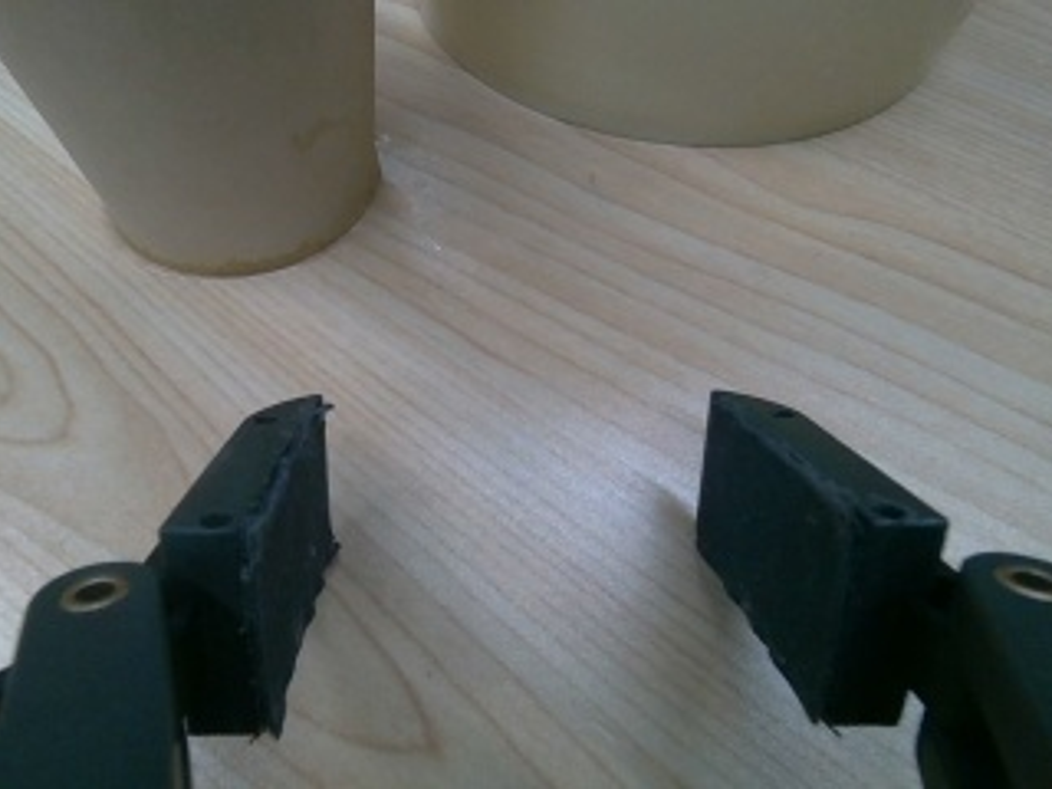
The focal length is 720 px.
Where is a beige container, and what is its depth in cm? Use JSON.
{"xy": [701, 73], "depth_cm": 13.8}
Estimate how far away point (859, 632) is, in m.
0.065
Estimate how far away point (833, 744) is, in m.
0.092
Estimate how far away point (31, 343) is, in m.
0.126
